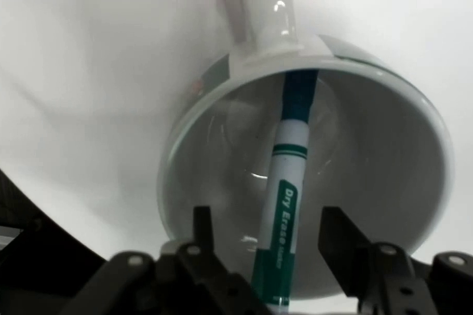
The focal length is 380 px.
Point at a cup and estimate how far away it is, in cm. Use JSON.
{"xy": [380, 152], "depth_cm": 19.1}
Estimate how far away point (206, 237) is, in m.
0.136
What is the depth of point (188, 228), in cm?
18.8
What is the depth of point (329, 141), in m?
0.231
